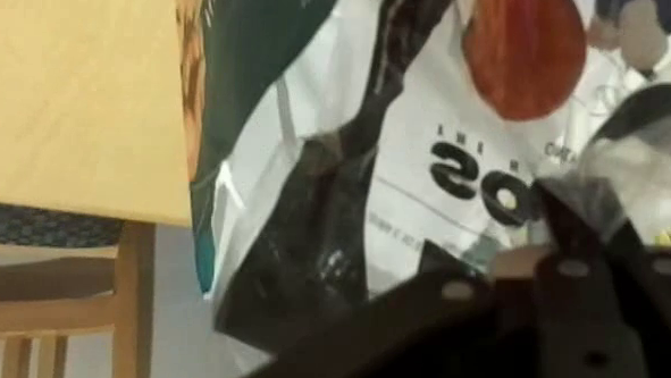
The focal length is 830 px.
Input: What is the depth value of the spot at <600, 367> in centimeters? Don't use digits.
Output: Nine centimetres
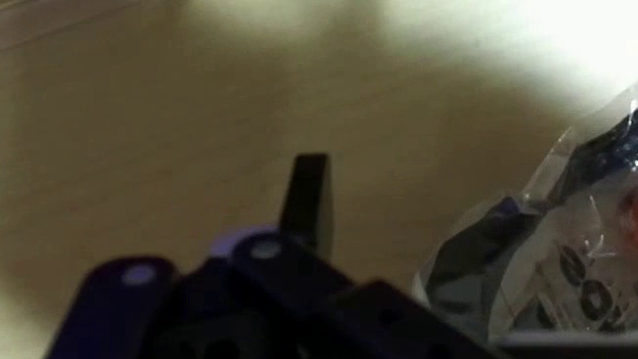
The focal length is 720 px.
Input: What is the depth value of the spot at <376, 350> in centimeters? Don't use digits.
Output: Nine centimetres
